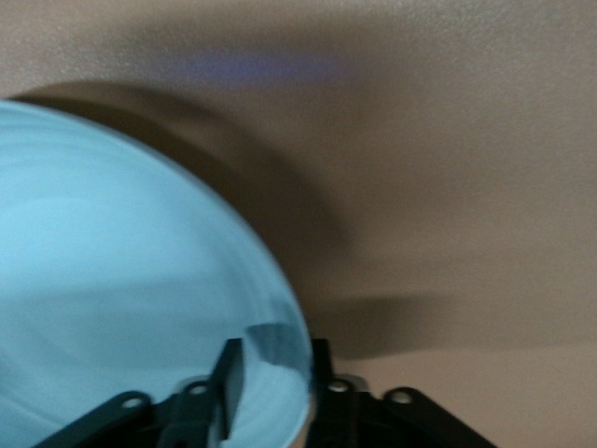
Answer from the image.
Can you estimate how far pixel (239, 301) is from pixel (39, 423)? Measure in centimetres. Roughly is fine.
approximately 14 cm
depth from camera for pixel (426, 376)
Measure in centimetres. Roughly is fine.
approximately 16 cm
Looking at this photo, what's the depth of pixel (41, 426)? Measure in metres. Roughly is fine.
approximately 0.18 m
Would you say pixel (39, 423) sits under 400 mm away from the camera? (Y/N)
Y
